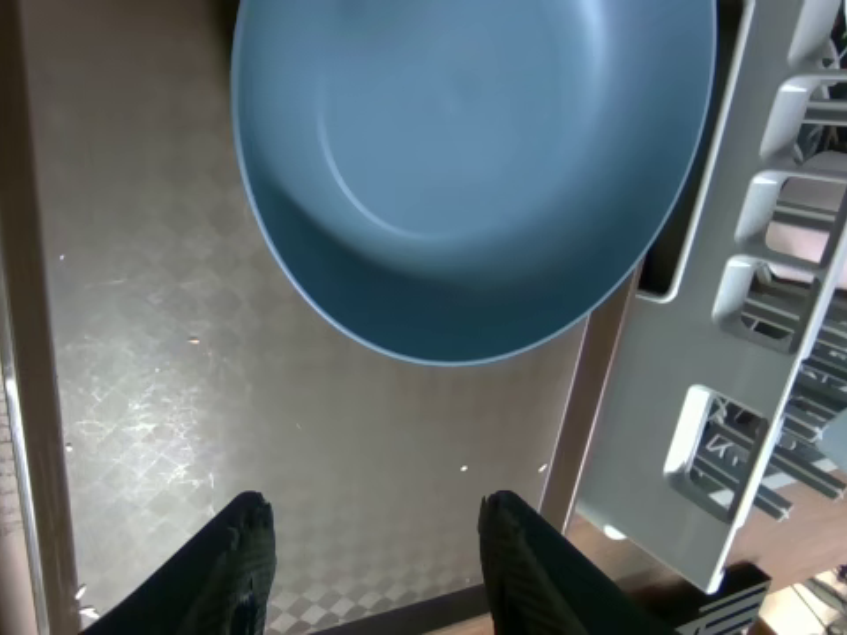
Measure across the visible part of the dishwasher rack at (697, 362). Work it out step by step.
Real span ≈ 25.9 cm
Opposite edges: (649, 551), (833, 70)
Span in the image = √((833 - 649)² + (551 - 70)²) = 515 px
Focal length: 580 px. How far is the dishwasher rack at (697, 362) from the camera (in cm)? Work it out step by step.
Depth = focal length × real span / span in the image = 580 × 25.9 / 515 = 29.2 cm
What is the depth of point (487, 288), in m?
0.269
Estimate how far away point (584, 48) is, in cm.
25.7
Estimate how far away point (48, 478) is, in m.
0.235
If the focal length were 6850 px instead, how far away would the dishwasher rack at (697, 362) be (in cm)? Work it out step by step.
Depth = focal length × real span / span in the image = 6850 × 25.9 / 515 = 344.5 cm
